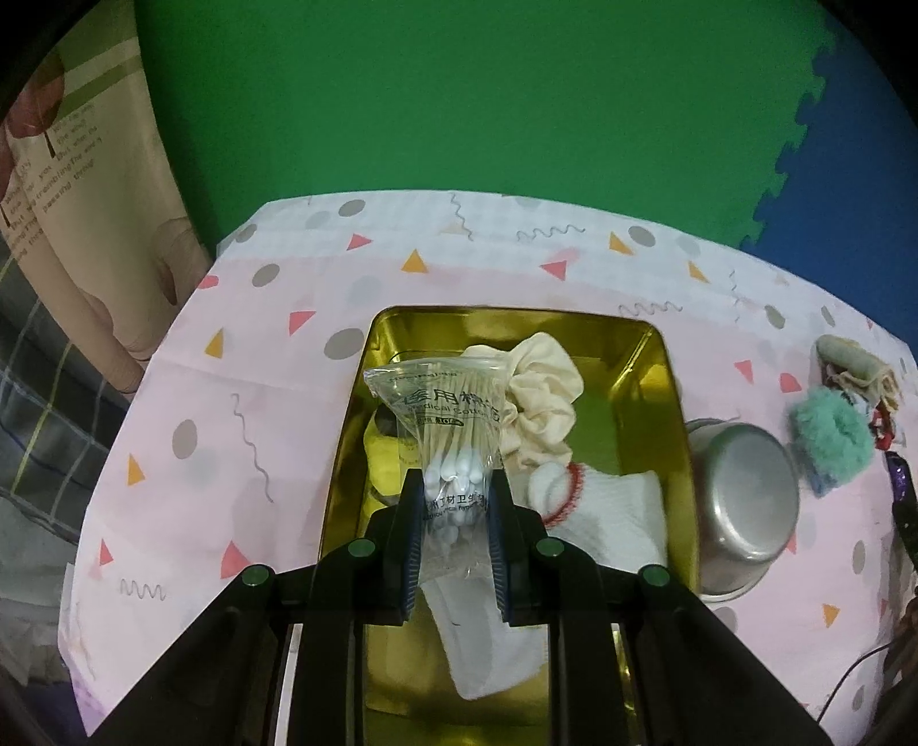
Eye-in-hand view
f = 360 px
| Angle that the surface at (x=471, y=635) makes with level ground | 11 degrees |
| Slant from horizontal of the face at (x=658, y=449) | 85 degrees |
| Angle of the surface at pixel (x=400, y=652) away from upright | 89 degrees |
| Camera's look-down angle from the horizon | 58 degrees |
